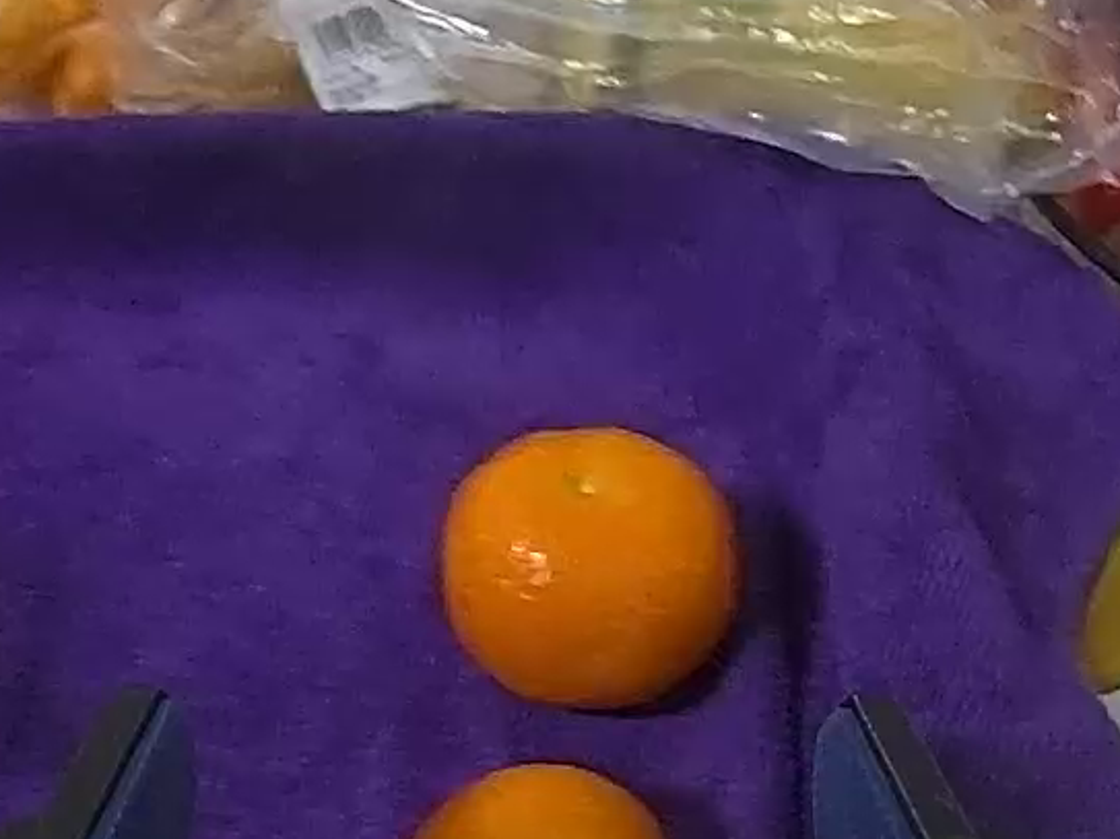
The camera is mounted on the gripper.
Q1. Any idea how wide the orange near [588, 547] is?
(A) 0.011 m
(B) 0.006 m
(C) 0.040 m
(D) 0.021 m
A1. (C) 0.040 m

